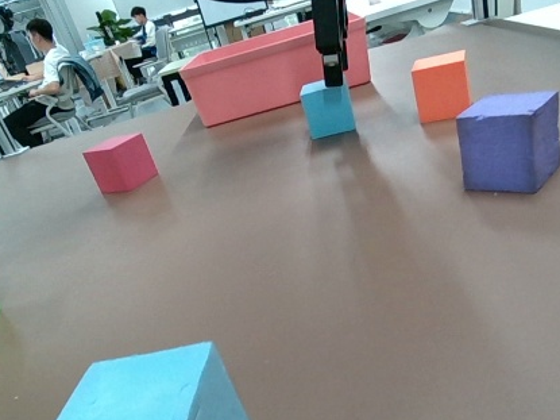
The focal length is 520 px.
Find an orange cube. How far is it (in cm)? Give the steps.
Position in the image: (440, 81)
Opposite edges: (437, 55), (447, 118)
Size in the image = √((447 - 437)² + (118 - 55)²) = 64 px
Actual size ≈ 7.3 cm
Depth = focal length × actual size / size in the image = 520 × 7.3 / 64 = 59.3 cm
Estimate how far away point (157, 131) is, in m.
1.018
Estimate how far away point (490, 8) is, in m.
1.156
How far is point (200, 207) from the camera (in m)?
0.569
